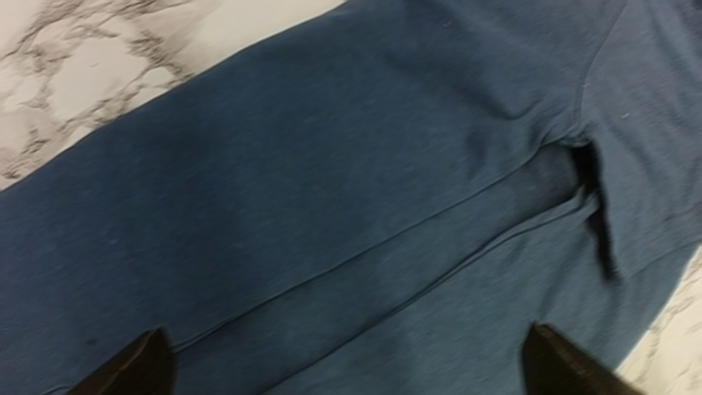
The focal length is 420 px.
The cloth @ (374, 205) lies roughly 10.1 cm from the fingertips.
